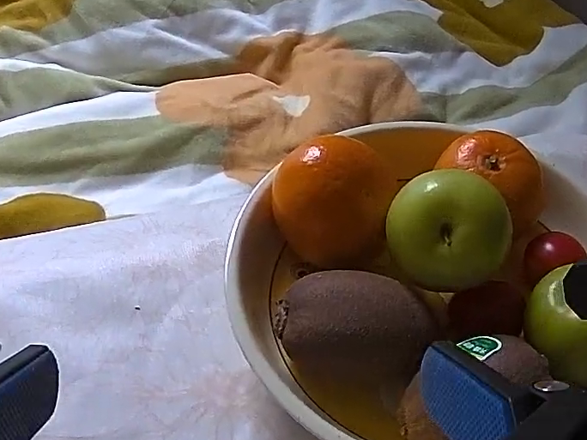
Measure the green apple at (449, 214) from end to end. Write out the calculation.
Physical size ≈ 5.0 cm
Endpoints: (449, 169), (449, 291)
Size in the image = 291 - 169 = 122 px
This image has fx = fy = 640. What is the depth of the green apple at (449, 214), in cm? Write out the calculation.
Depth = focal length · physical size / size in the image = 640 · 5.0 / 122 = 26.2 cm
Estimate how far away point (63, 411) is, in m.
0.265
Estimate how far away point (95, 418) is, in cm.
26.3
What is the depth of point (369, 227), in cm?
28.2
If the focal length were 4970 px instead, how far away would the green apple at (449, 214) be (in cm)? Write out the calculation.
Depth = focal length · physical size / size in the image = 4970 · 5.0 / 122 = 203.7 cm
